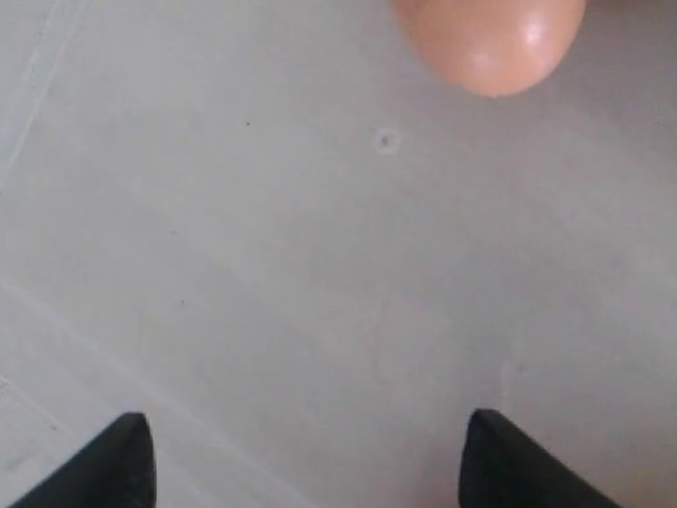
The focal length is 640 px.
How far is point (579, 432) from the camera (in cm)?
18.2
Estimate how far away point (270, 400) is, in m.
0.21
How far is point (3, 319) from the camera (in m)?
0.23
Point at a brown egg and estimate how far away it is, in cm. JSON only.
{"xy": [489, 46], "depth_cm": 12.8}
